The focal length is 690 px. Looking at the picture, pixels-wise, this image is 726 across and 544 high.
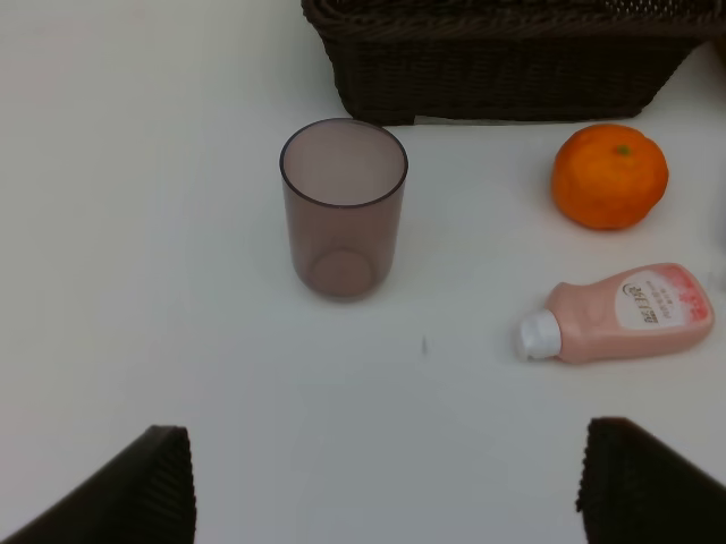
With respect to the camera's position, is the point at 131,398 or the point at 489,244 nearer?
the point at 131,398

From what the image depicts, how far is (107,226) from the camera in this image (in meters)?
0.477

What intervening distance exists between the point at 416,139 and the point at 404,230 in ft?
0.296

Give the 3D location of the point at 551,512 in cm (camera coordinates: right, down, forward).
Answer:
(10.1, 12.8, 36.6)

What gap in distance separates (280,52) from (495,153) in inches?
8.08

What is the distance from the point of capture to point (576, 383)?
16.19 inches

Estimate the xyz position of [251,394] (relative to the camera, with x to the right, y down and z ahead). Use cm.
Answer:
(-6.4, 7.4, 40.4)

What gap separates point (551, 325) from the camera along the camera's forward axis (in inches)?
15.81

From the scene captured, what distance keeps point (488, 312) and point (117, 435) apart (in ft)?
0.765

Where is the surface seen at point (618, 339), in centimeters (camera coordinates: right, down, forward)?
(14.8, 4.0, 39.9)

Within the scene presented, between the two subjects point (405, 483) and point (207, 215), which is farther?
point (207, 215)

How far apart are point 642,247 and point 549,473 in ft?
0.597

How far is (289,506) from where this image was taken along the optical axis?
36.7cm

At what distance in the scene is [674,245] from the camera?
0.476 metres

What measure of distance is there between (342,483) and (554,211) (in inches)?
9.69

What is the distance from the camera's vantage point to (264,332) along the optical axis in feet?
1.408

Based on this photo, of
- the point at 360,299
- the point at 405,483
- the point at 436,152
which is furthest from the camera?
the point at 436,152

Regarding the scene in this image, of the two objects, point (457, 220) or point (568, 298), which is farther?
point (457, 220)

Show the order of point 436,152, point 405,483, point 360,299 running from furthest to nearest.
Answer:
point 436,152 > point 360,299 > point 405,483

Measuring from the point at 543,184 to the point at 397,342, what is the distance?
17.6 centimetres

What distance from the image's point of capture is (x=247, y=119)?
54.1 centimetres

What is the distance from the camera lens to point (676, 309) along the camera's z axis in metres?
0.405

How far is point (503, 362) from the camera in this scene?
0.419 metres
